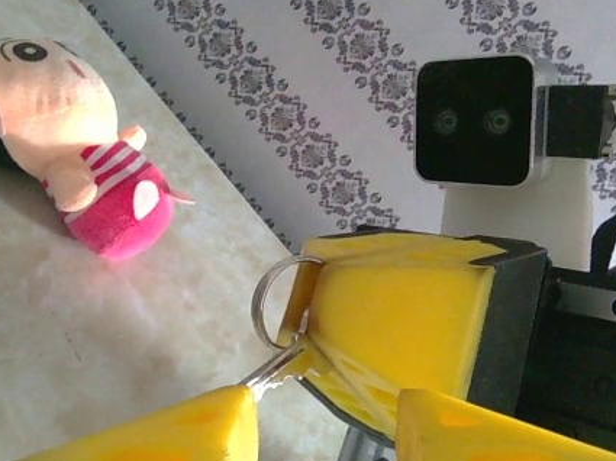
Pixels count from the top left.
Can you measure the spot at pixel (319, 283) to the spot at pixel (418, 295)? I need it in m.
0.021 m.
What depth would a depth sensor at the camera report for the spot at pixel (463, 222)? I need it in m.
0.204 m.
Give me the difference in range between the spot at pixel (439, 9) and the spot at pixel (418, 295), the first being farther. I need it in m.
0.498 m.
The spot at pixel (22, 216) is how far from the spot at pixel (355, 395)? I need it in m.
0.349 m.
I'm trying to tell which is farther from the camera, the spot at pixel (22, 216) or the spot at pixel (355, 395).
The spot at pixel (22, 216).
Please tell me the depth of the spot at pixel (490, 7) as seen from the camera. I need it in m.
0.601 m.
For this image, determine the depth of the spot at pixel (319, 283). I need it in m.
0.116 m.
